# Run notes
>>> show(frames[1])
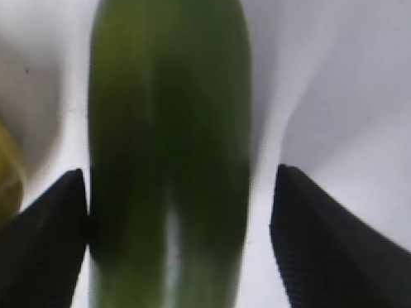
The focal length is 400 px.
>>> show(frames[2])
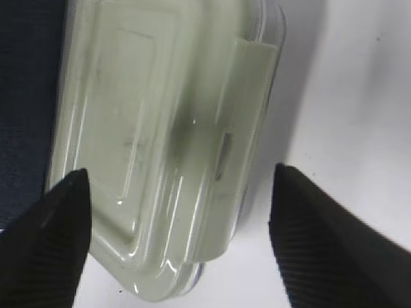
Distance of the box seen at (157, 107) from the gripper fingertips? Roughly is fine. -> Something like 2 inches.
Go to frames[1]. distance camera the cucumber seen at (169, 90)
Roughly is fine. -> Looks like 4 inches.
